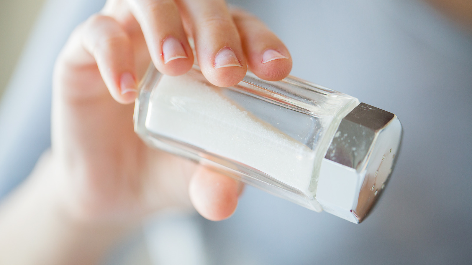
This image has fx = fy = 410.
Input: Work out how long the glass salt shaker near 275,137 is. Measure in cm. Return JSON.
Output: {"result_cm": 9.8}
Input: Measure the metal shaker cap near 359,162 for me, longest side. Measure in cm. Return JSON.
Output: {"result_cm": 3.8}
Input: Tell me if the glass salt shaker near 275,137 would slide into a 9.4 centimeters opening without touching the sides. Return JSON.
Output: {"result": true}
